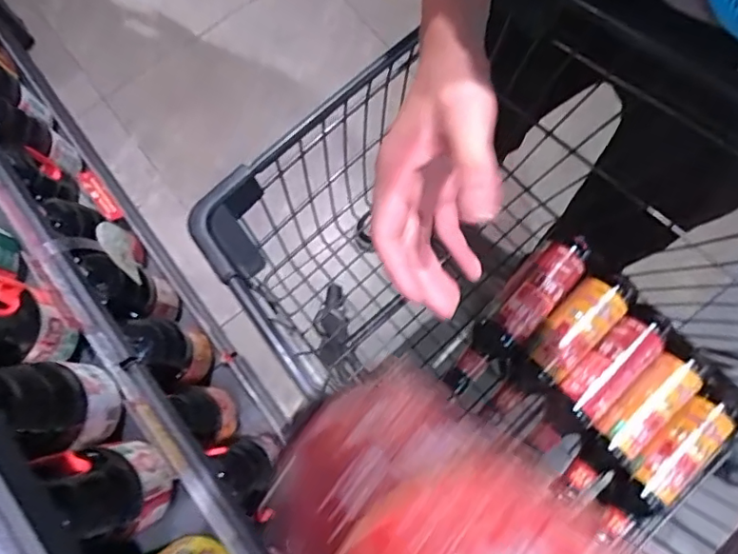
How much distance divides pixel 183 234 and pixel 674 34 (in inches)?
38.96

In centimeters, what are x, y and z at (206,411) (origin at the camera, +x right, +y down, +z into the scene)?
(-26.0, 21.6, 87.8)

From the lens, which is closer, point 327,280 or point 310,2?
point 327,280

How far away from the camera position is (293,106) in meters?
1.30

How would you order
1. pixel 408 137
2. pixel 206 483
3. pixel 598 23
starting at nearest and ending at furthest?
1. pixel 408 137
2. pixel 598 23
3. pixel 206 483

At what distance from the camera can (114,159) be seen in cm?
124.7

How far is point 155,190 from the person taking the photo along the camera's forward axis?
1236 mm

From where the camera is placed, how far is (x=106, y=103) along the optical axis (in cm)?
126.7

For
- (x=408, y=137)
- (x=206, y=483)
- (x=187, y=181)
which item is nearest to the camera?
(x=408, y=137)

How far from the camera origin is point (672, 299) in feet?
2.12

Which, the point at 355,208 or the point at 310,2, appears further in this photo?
the point at 310,2

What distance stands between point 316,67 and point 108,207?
0.60 m

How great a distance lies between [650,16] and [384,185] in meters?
0.27

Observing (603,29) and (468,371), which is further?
(468,371)

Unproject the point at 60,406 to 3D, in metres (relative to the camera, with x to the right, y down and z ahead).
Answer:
(-0.299, 0.126, 0.530)

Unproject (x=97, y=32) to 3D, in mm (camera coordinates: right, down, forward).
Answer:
(-633, -569, 1278)

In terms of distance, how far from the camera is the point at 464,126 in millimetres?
281

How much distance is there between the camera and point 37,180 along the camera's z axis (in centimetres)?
88.9

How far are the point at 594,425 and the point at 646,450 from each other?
0.224 feet

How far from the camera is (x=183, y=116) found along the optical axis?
1.30 metres

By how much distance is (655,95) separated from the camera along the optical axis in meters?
0.44

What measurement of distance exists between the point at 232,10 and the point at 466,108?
1.26 metres

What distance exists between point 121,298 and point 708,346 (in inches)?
31.44
